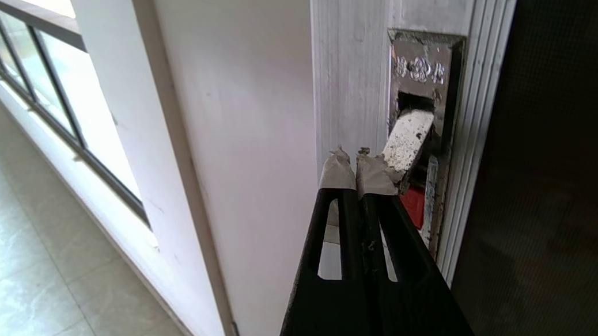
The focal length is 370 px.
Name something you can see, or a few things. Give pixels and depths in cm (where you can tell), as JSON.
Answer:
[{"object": "floor", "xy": [22, 248]}, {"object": "latch", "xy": [423, 127], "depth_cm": 14.4}]

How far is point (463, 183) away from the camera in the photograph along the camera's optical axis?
15.3 cm

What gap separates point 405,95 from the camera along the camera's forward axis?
0.500 ft

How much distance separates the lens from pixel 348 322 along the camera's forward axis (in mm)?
70

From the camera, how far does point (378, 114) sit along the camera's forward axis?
16.6 centimetres

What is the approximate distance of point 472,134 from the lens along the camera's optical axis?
5.60 inches

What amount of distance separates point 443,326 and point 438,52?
0.101m

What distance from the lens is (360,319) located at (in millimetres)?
71

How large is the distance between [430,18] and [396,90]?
0.030 metres

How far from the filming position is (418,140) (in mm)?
142

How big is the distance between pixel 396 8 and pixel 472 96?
0.147 feet

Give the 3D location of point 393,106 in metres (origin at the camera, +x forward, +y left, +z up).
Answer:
(0.155, -0.040, 0.026)

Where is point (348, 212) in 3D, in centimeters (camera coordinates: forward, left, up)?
(10.3, -1.4, -1.3)

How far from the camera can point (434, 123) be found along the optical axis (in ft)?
0.474
